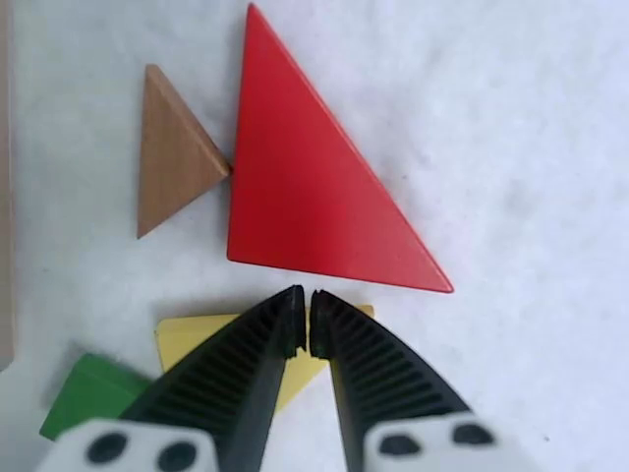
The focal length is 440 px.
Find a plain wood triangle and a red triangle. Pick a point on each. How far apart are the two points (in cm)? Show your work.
Plain wood triangle: at (182, 162), depth ≈ 11.6 cm
Red triangle: at (313, 210), depth ≈ 11.9 cm
Difference in the image plane ≈ 3.6 cm
Depth difference = 11.9 - 11.6 = 0.3 cm
Total distance = √(difference in the image plane² + depth difference²) = √(3.6² + 0.3²) = 3.6 cm
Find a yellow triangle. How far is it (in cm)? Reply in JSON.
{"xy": [178, 334], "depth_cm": 13.5}
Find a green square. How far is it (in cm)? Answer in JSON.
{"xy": [99, 388], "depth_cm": 14.0}
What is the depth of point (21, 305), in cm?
14.1
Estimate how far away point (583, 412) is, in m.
0.14
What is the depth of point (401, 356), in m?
0.10
